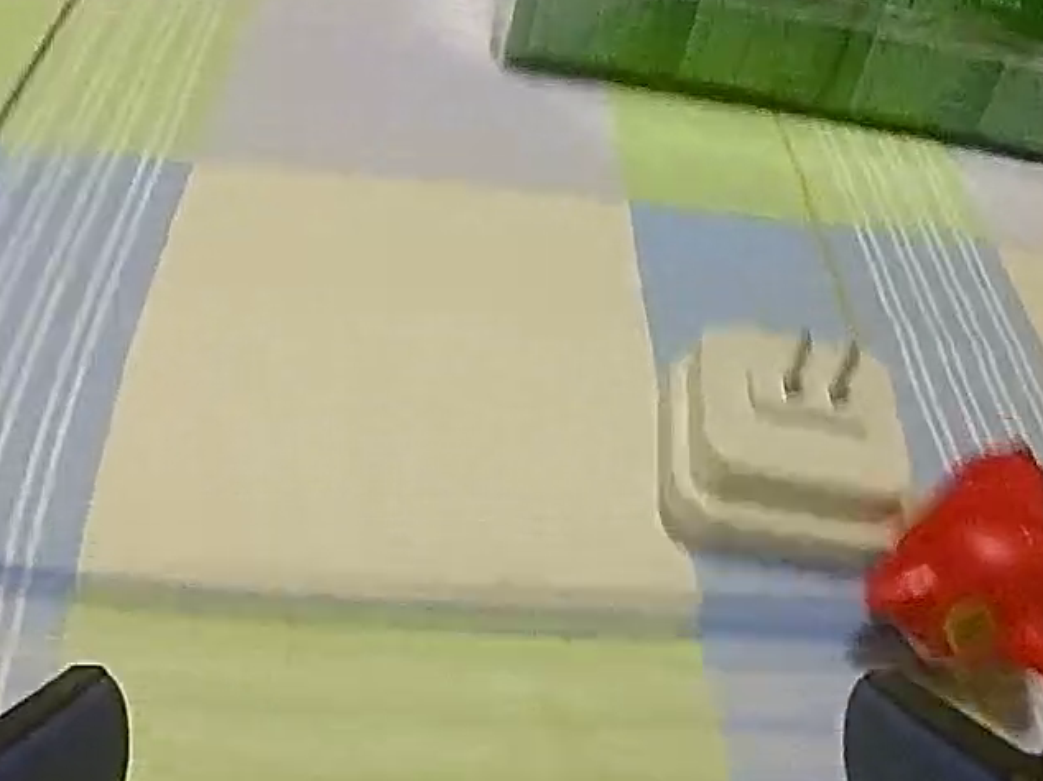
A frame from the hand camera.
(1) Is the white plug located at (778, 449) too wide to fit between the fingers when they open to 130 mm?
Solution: No.
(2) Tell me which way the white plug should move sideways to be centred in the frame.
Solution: Left.
